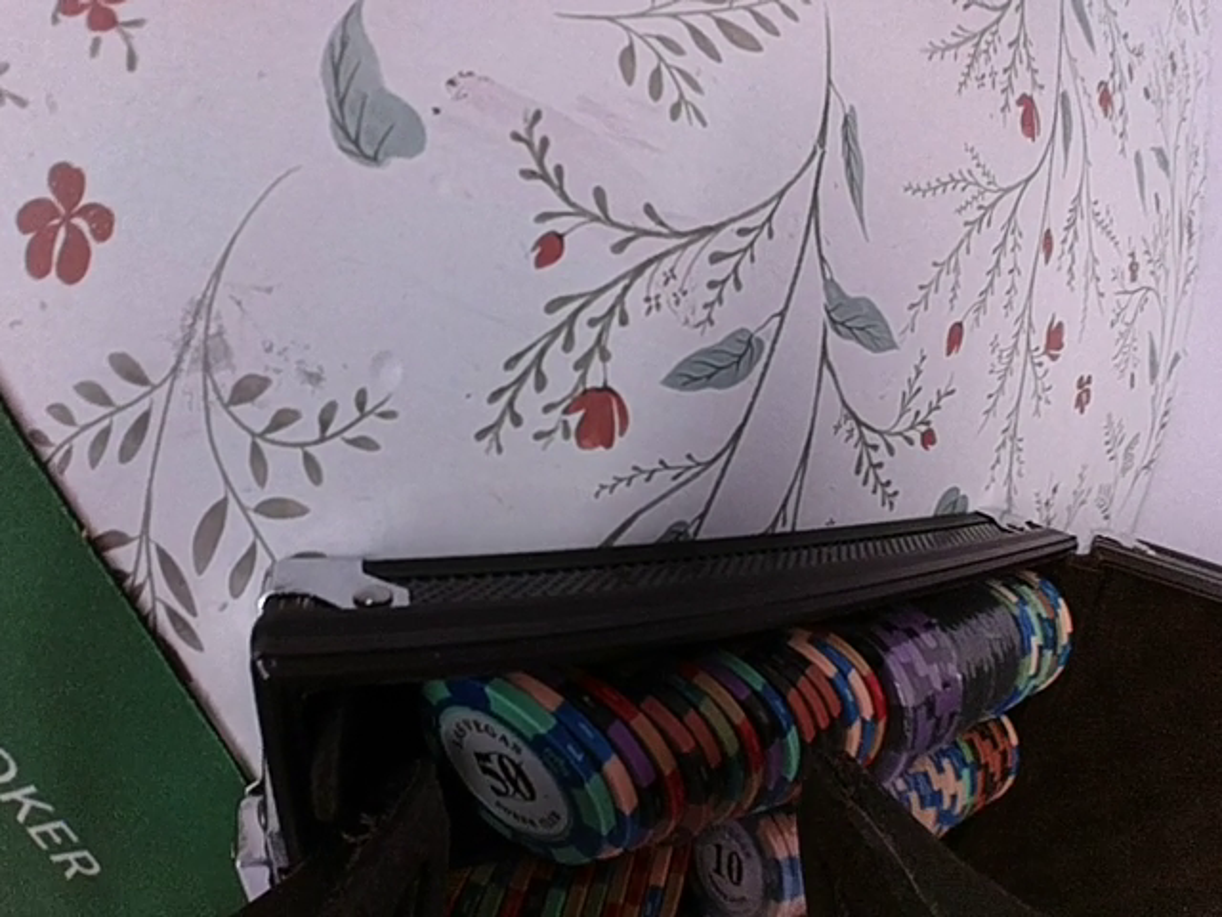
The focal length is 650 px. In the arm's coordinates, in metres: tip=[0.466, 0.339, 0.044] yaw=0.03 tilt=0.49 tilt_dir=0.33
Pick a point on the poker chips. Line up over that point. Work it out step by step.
Poker chips: at (764, 698)
Going straight down, the gripper lands at: (623, 787)
Offset right in the picture ≈ 0.026 m
Offset up in the picture ≈ 0.008 m
Picture right, in the arm's axes = (cos(yaw), sin(yaw)) = (cos(0.03), sin(0.03)) = (1.000, 0.030)
Picture up, in the arm's axes = (-sin(yaw), cos(yaw)) = (-0.030, 1.000)
Move = offset right × picture right + offset up × picture up = 0.026 × (1.000, 0.030) + 0.008 × (-0.030, 1.000) = (0.026, 0.009) m
Target = tip + move = (0.466, 0.339) + (0.026, 0.009) = (0.492, 0.348) m
Length of the move = √(0.026² + 0.009²) = 0.028 m
Lined up before the move (within 0.02 m)? 0.028 ≥ 0.02, so no
